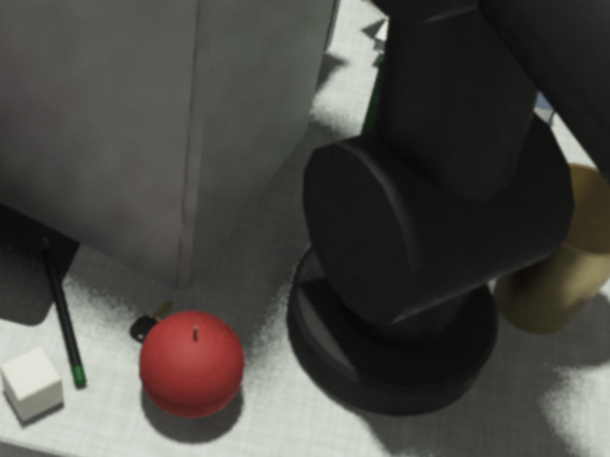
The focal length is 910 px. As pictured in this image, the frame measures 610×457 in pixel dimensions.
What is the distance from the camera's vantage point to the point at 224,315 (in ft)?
2.021

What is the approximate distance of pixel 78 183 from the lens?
0.589 meters

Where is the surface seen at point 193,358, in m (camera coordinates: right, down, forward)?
(-0.065, 0.075, 0.524)

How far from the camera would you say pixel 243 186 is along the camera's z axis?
0.638 meters

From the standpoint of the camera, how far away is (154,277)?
0.623 m

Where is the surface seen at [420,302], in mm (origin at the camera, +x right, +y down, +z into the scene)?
(62, 40, 489)

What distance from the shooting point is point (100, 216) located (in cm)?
60.3

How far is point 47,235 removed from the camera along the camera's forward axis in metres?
0.636

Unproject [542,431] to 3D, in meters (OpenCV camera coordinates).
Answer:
(0.154, 0.132, 0.596)

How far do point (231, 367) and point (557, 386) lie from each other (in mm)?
233

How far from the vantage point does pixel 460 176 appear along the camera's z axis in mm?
466

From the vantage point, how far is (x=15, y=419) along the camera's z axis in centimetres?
54.4

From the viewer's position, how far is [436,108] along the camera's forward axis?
0.443 metres

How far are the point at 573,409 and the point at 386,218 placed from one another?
9.20 inches
